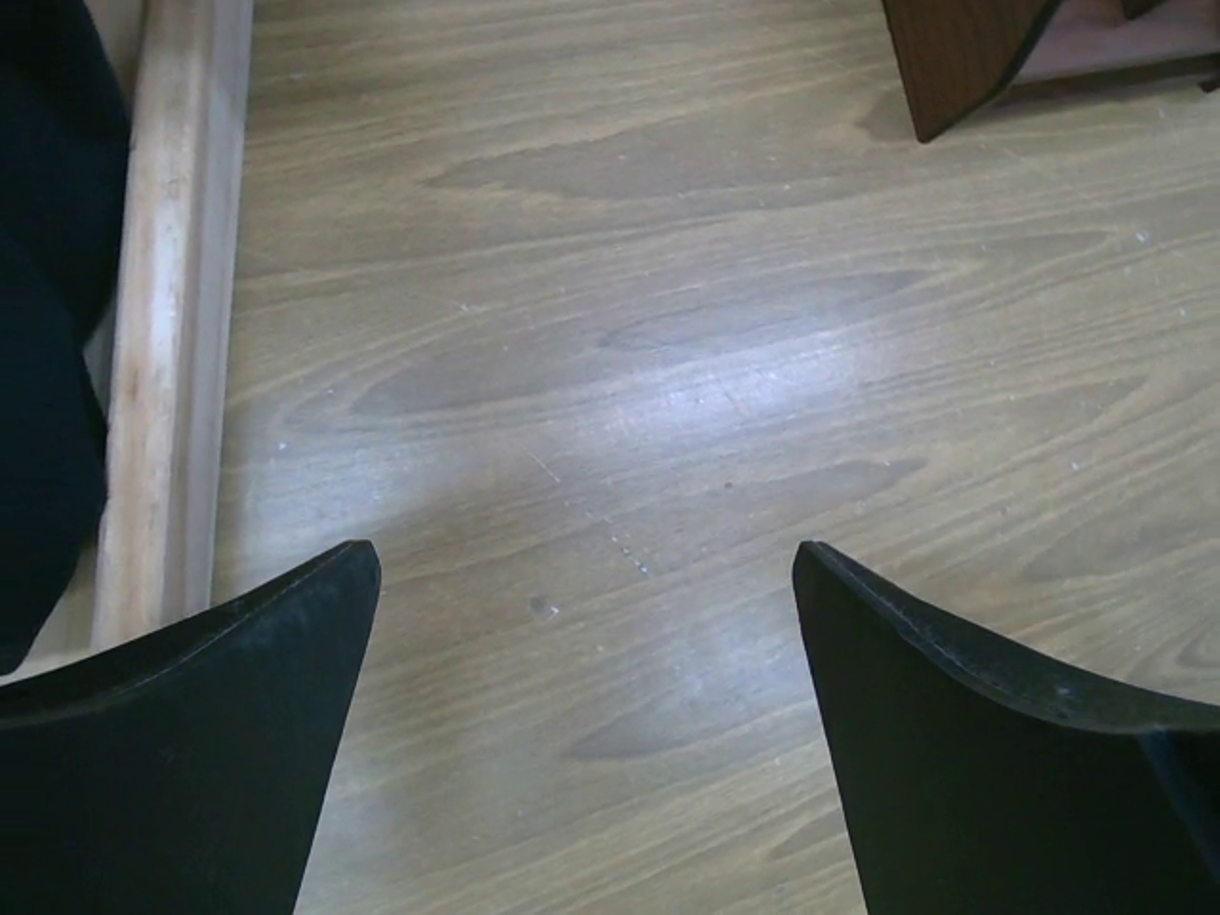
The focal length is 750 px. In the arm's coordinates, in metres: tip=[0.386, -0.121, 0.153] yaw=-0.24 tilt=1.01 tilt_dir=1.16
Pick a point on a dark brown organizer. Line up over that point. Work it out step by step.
Dark brown organizer: at (963, 52)
Spot straight below the gripper: (505, 555)
Gap right in the picture ≈ 0.176 m
Gap up in the picture ≈ 0.203 m
Picture right, in the arm's axes = (cos(yaw), sin(yaw)) = (cos(-0.24), sin(-0.24)) = (0.971, -0.238)
Picture up, in the arm's axes = (-sin(yaw), cos(yaw)) = (0.238, 0.971)
Move = gap right × picture right + gap up × picture up = 0.176 × (0.971, -0.238) + 0.203 × (0.238, 0.971) = (0.219, 0.155) m
New position = tip + move = (0.386, -0.121) + (0.219, 0.155) = (0.605, 0.034) m
Length of the move = √(0.219² + 0.155²) = 0.268 m
Lined up before moving (within 0.02 m)? 0.268 ≥ 0.02, so no
